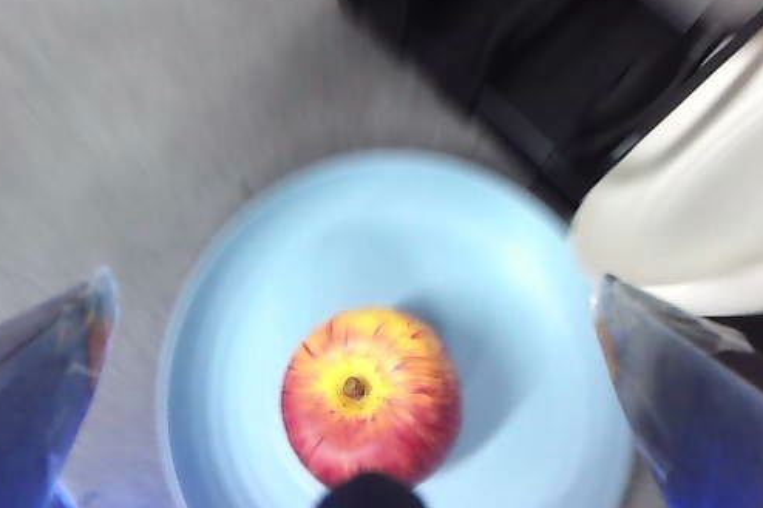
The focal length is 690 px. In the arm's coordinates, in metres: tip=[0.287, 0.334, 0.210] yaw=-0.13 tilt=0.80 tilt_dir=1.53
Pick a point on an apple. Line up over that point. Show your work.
Apple: at (368, 394)
Where the gripper would land: (385, 375)
Offset right in the image ≈ -0.006 m
Offset up in the image ≈ -0.006 m
Image right, in the arm's axes = (cos(yaw), sin(yaw)) = (cos(-0.13), sin(-0.13)) = (0.992, -0.130)
Image up, in the arm's axes = (-sin(yaw), cos(yaw)) = (0.130, 0.992)
Move = offset right × image right + offset up × image up = -0.006 × (0.992, -0.130) + (-0.006) × (0.130, 0.992) = (-0.007, -0.005) m
Target = tip + move = (0.287, 0.334) + (-0.007, -0.005) = (0.280, 0.329) m
Distance to move = √((-0.007)² + (-0.005)²) = 0.009 m
Lined up before the move (within 0.02 m)? 0.009 < 0.02, so yes
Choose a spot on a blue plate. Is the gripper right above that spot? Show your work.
Blue plate: at (254, 300)
Where the gripper would land: (385, 375)
Offset right in the image ≈ -0.064 m
Offset up in the image ≈ 0.041 m
Image right, in the arm's axes = (cos(yaw), sin(yaw)) = (cos(-0.13), sin(-0.13)) = (0.992, -0.130)
Image up, in the arm's axes = (-sin(yaw), cos(yaw)) = (0.130, 0.992)
Move = offset right × image right + offset up × image up = -0.064 × (0.992, -0.130) + 0.041 × (0.130, 0.992) = (-0.058, 0.049) m
Target = tip + move = (0.287, 0.334) + (-0.058, 0.049) = (0.229, 0.383) m
Distance to move = √((-0.058)² + 0.049²) = 0.076 m
Lined up (within 0.02 m)? 0.076 ≥ 0.02, so no
